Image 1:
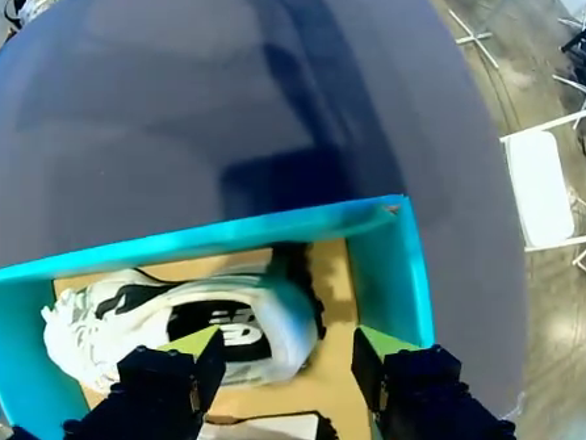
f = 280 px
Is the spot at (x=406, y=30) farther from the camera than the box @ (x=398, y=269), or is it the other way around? spot at (x=406, y=30)
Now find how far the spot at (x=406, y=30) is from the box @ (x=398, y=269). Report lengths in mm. 340
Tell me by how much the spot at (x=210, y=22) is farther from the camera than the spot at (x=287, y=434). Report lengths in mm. 84
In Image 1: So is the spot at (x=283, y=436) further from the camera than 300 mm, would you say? No.
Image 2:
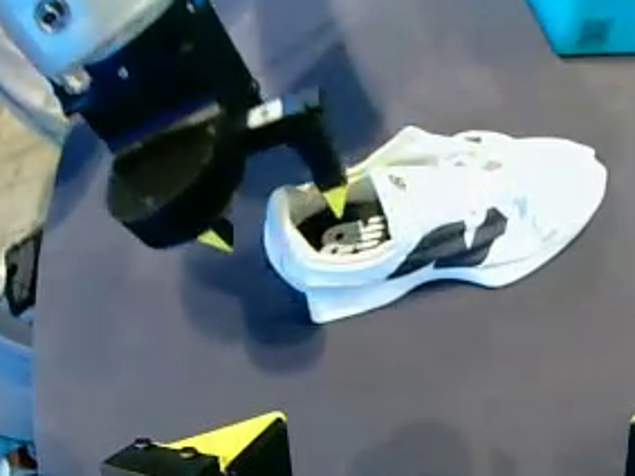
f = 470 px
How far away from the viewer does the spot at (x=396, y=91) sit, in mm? 490
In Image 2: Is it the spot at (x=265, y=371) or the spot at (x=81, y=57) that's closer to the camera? spot at (x=81, y=57)
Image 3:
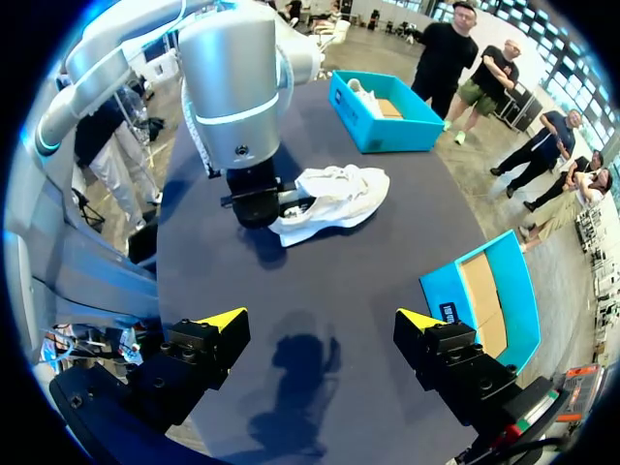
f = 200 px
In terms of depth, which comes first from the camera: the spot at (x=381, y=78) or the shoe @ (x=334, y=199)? shoe @ (x=334, y=199)
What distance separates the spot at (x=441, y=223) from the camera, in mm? 531
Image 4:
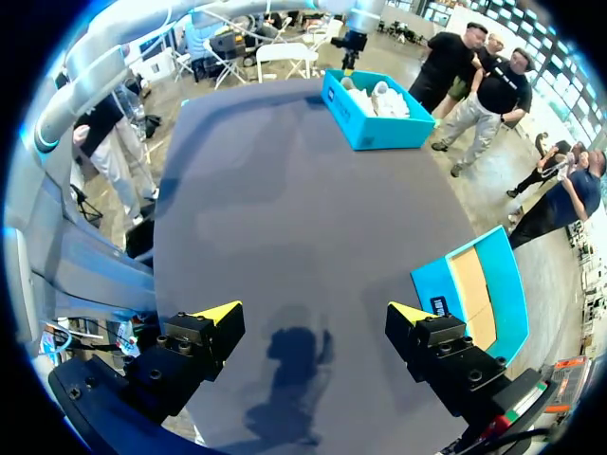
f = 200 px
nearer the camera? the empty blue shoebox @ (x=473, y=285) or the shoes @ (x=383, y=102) empty blue shoebox
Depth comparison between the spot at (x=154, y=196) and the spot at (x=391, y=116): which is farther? spot at (x=154, y=196)
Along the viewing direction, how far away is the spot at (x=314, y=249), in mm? 461
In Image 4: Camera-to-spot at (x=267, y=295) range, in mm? 410
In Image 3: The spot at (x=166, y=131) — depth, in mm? 1666
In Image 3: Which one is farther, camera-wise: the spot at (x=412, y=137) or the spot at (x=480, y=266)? spot at (x=412, y=137)
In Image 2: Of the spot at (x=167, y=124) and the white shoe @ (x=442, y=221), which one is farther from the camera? white shoe @ (x=442, y=221)
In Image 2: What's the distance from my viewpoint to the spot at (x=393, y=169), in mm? 339
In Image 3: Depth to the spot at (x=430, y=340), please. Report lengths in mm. 76
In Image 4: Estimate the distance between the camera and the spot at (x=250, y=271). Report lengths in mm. 425
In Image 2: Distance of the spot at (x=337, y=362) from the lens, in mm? 379
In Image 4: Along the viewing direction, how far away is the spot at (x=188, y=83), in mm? 2144
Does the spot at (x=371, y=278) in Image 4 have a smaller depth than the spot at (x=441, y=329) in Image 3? No.
